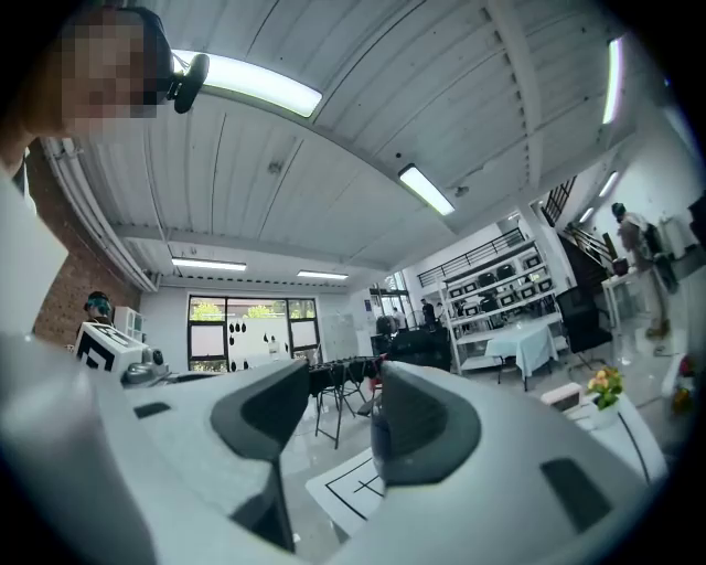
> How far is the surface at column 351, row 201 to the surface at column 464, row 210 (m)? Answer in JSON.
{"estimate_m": 2.20}
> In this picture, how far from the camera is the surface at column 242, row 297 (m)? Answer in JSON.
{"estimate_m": 4.00}
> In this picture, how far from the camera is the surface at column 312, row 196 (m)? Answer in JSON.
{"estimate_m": 1.93}
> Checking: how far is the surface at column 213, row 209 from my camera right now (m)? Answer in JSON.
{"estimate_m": 1.69}
